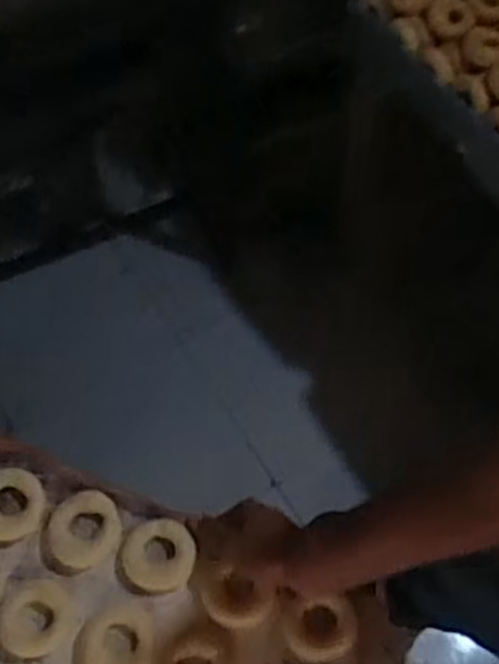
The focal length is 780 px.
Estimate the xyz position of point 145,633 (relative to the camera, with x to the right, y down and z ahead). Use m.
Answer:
(-0.095, 0.277, 0.719)

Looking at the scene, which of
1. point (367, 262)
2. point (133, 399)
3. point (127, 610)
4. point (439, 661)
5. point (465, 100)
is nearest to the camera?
point (127, 610)

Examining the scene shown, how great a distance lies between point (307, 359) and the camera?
69.29 inches

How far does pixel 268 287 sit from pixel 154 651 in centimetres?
125.6

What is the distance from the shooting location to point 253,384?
179.7cm

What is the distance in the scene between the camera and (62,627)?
0.73 m

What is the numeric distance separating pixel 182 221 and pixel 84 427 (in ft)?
1.82

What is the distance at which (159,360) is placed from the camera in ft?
6.24

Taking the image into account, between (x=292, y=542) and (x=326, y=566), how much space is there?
0.04 m

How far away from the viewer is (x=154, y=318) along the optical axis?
6.319 ft

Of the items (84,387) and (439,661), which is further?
(84,387)

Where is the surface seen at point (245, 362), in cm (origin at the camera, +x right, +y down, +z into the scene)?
(-0.8, 7.3, 183.2)

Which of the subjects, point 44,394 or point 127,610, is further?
point 44,394

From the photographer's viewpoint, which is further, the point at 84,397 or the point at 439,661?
the point at 84,397

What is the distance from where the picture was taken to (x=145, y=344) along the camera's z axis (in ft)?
6.31

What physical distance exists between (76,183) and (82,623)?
1.26 metres

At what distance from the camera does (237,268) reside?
1.92 meters

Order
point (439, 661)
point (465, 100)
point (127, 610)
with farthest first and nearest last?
point (439, 661)
point (465, 100)
point (127, 610)

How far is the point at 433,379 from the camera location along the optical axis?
1646 mm

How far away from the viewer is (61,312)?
1928 millimetres

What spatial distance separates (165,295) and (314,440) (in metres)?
0.52

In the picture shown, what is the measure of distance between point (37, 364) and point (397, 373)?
855mm

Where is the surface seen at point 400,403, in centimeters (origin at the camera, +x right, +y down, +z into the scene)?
(33.3, 15.8, 169.7)
